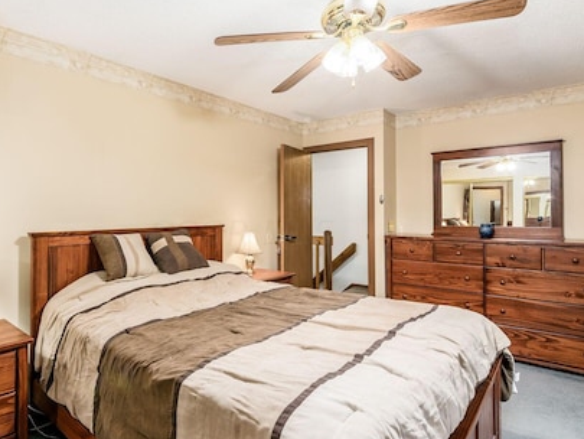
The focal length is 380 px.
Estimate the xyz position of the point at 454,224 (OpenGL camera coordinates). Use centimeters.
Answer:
(165, -6, -425)

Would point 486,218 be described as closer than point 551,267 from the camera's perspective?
No

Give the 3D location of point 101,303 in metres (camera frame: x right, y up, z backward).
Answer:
(-1.07, -0.47, -1.98)

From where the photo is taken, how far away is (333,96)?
3.78 metres

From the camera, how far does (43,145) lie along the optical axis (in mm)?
2326

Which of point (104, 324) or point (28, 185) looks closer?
point (104, 324)

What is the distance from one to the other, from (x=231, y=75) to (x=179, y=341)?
2298mm

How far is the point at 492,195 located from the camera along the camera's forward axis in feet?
13.4

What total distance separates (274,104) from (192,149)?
3.55 feet

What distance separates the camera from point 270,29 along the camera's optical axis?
2.36 metres

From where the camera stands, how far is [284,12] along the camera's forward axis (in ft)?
7.14

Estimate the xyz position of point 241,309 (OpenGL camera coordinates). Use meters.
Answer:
(-0.30, -0.52, -2.14)

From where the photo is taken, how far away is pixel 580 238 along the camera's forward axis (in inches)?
149

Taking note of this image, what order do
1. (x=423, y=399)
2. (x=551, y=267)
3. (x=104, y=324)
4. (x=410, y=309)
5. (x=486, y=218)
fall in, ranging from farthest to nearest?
(x=486, y=218) > (x=551, y=267) > (x=410, y=309) > (x=104, y=324) > (x=423, y=399)

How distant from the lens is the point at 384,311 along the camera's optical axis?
212cm

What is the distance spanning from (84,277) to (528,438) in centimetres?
291

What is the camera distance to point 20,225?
2.20 m

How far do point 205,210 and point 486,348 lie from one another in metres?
2.45

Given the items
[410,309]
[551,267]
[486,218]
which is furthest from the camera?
[486,218]

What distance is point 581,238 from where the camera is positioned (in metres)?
3.78

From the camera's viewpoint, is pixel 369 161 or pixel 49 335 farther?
pixel 369 161

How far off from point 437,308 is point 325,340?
907 mm

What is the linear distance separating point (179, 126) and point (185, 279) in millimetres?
1444
